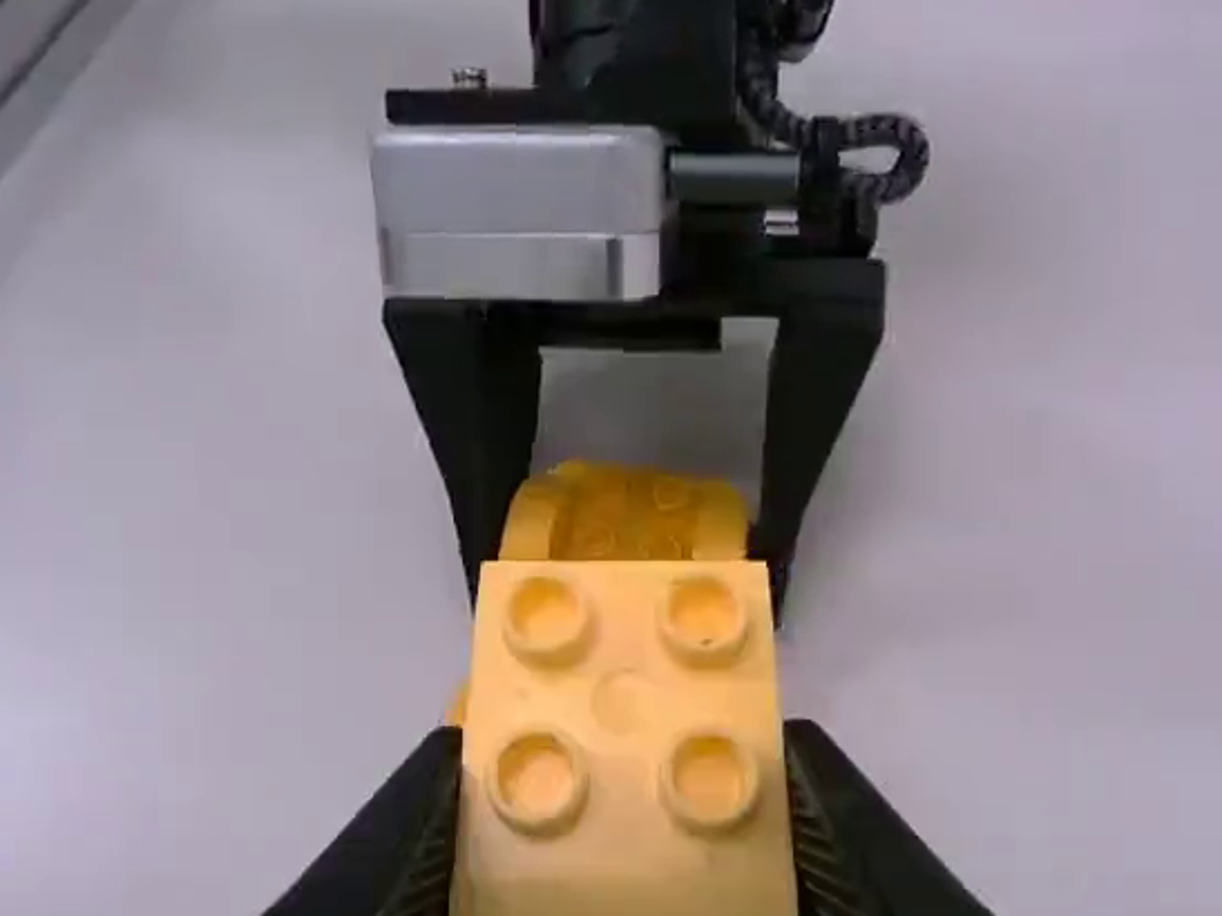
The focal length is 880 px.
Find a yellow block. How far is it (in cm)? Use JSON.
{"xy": [626, 838], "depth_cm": 8.1}
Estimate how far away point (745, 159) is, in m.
0.13
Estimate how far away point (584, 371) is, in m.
0.27
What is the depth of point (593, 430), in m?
0.26
